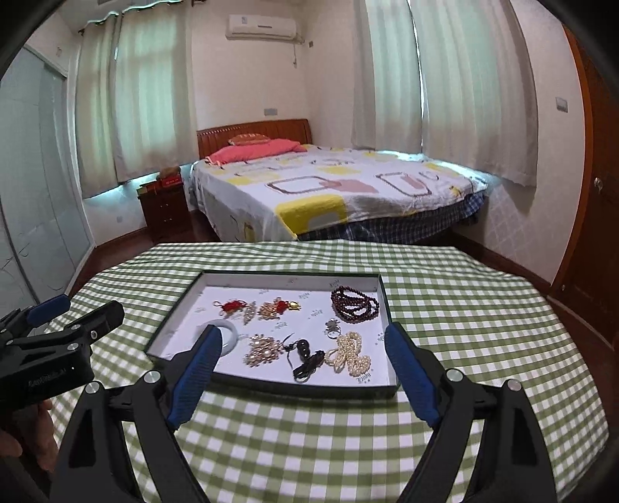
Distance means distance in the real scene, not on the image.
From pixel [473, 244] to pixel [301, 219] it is 56.3in.
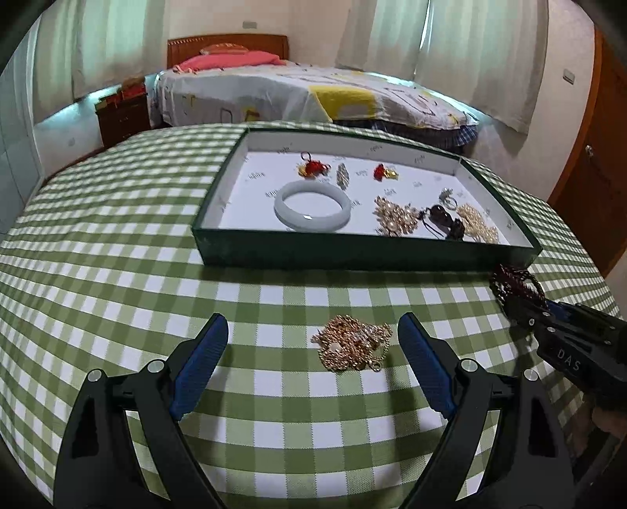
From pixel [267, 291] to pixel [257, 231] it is 1.6in.
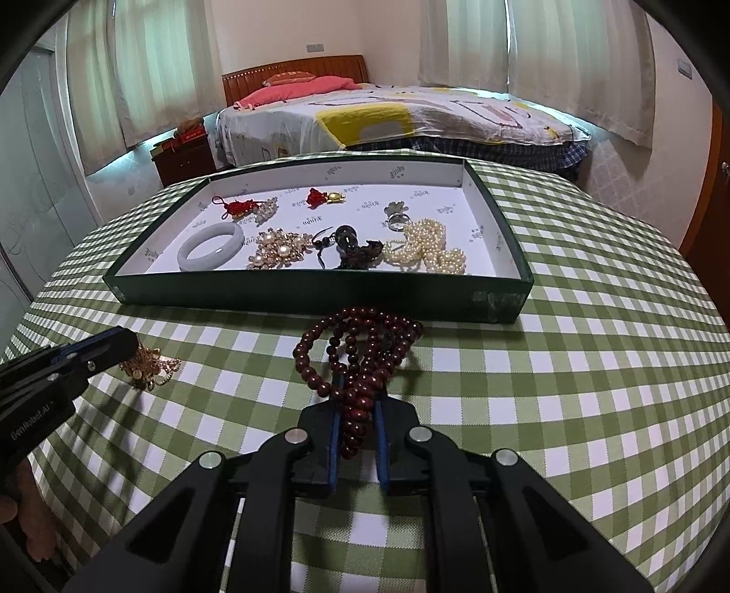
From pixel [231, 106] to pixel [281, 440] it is 99.1in.
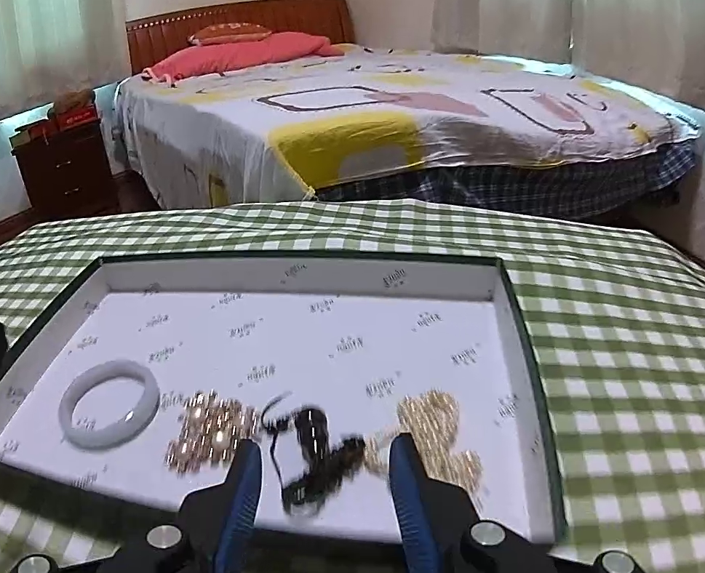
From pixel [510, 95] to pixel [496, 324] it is 31.6in.
